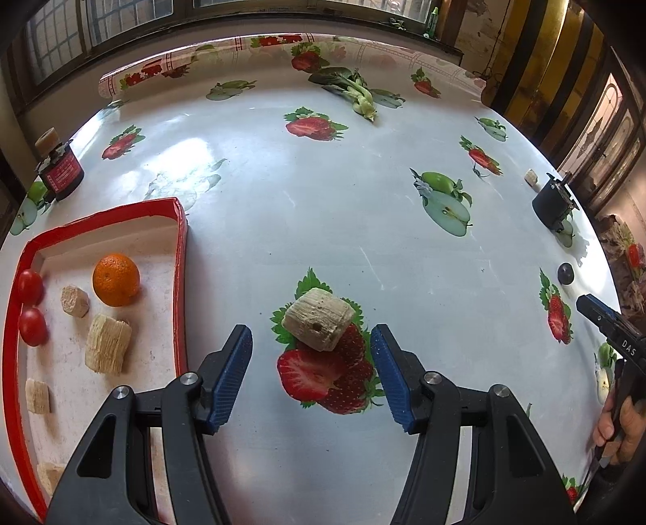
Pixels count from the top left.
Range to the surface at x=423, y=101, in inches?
14.8 in
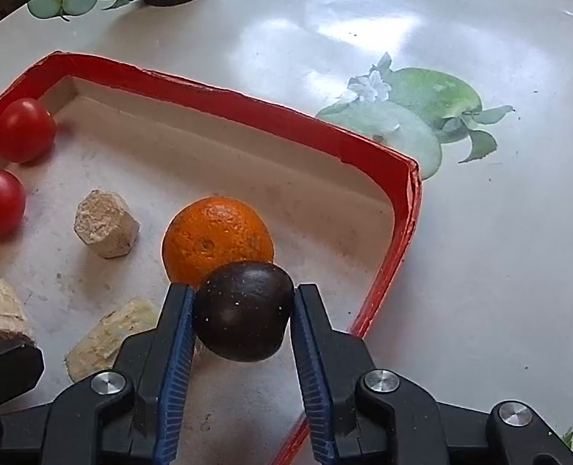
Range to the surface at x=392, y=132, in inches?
7.7 in
